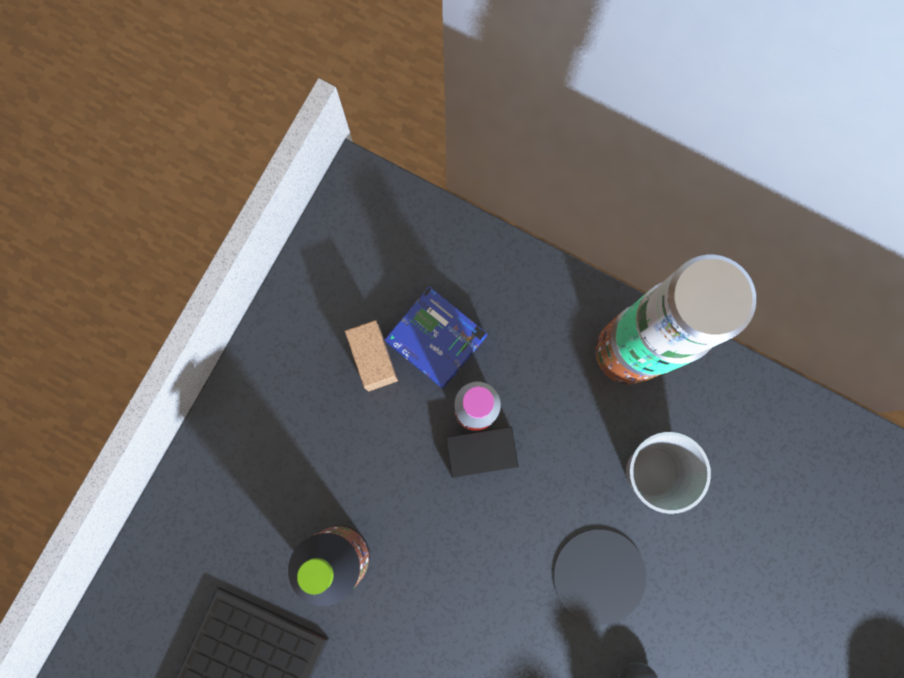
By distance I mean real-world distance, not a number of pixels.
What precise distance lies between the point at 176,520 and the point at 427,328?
0.342 metres

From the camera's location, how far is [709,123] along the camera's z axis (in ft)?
3.776

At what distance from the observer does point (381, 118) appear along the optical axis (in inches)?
80.49

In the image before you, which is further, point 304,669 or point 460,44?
point 460,44

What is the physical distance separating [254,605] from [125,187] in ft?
4.300

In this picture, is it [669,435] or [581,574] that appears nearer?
[669,435]

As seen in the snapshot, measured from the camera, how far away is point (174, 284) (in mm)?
1995

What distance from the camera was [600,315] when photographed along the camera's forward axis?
1.034 metres

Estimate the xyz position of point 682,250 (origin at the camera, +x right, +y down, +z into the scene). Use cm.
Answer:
(40.5, -15.6, 163.0)

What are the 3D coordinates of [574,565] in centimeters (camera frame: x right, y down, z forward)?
(13.2, 24.3, 99.3)

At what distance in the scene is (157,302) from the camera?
1990 mm

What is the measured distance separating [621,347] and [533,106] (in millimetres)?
595

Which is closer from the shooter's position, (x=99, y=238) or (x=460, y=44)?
(x=460, y=44)

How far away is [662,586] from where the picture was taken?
0.994 meters

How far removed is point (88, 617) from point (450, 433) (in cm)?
43.4

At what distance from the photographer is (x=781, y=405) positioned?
1.020 meters

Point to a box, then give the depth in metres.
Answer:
[482,452], 0.988 metres

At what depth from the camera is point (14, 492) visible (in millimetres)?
1936
